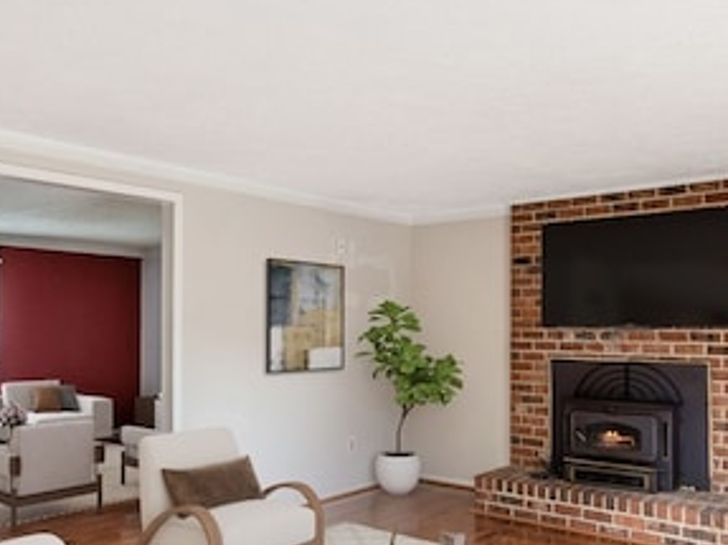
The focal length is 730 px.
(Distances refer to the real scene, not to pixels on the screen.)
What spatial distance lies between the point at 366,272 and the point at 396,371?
0.95 meters

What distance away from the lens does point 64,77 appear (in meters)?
3.36

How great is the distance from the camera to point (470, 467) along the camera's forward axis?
6458mm

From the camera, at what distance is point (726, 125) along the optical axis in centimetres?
398

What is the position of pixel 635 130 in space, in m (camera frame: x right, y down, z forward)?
(1.50, -0.76, 4.08)

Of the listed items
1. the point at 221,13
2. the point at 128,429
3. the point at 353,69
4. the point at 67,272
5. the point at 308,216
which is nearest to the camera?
the point at 221,13

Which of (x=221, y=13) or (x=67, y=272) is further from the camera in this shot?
(x=67, y=272)

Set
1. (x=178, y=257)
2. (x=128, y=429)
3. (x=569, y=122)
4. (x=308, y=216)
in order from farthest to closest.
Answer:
(x=128, y=429), (x=308, y=216), (x=178, y=257), (x=569, y=122)

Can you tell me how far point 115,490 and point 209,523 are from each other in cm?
319

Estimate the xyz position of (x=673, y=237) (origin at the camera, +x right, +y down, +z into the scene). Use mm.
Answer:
(2288, -239, 5378)

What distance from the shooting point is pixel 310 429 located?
600 centimetres

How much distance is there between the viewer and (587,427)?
5521mm

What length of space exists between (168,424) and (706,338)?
3883 mm

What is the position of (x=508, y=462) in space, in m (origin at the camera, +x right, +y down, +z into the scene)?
(1.27, 1.68, 6.19)

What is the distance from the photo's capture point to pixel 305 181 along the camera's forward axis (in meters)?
5.51

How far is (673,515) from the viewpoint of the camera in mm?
4626

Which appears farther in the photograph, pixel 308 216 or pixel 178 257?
pixel 308 216

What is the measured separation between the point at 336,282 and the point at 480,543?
255 centimetres

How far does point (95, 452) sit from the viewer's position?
577 cm

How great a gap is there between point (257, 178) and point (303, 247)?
2.58 feet

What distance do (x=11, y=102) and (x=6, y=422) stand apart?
3.47 metres

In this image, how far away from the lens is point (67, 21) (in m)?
2.79
